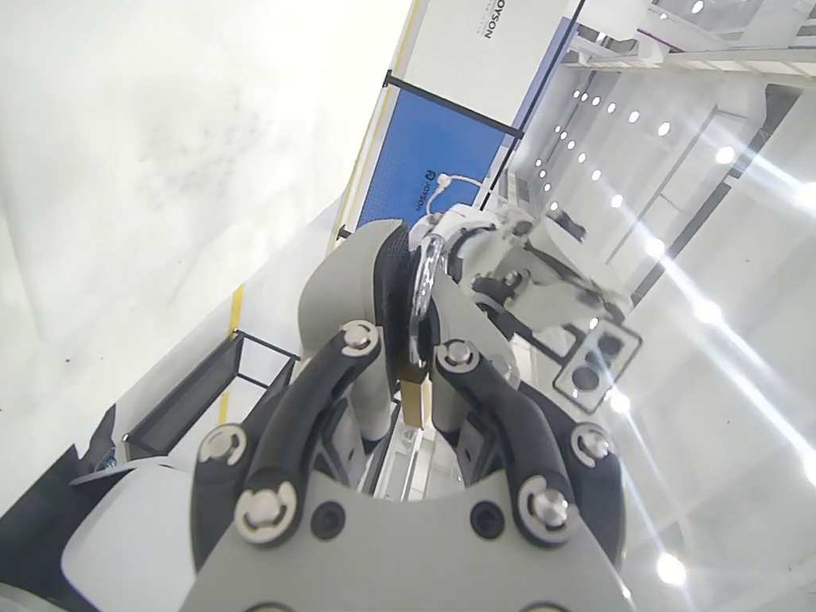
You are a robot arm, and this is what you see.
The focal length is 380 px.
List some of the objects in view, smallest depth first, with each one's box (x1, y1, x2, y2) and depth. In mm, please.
- black metal frame: [123, 330, 300, 460]; 2277 mm
- blue partition panel: [358, 91, 504, 225]; 3412 mm

